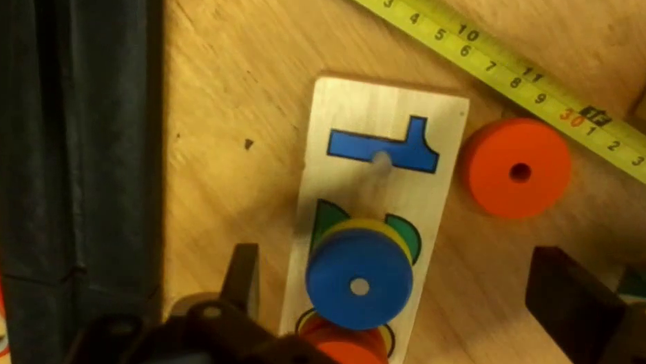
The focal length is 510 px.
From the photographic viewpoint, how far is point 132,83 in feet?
0.555

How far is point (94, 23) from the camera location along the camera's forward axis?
164 millimetres

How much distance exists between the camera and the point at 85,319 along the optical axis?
0.210 meters

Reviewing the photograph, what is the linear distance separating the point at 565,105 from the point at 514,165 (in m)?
0.025

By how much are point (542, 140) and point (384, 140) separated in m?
0.053

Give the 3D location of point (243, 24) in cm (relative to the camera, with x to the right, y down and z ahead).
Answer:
(-2.8, -5.6, 18.0)

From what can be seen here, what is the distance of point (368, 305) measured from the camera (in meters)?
0.178

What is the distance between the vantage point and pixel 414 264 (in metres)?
0.194

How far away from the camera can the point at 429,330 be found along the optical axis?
0.713 ft

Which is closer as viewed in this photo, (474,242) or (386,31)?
(386,31)

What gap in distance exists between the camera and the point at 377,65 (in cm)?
18.2

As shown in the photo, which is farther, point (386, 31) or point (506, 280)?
point (506, 280)

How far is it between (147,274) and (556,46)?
171 millimetres

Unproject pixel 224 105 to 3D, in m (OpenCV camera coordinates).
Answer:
(-0.037, -0.029, 0.190)

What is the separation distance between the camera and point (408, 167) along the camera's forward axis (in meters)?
0.181

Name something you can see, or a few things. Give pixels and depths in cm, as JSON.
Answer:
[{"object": "loose orange disc", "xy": [494, 172], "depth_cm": 18.2}, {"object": "blue numeral", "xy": [357, 145], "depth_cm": 18.0}, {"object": "peg board", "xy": [385, 100], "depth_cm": 17.5}]

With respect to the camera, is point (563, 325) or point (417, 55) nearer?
point (563, 325)

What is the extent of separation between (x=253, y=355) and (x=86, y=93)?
0.401 feet
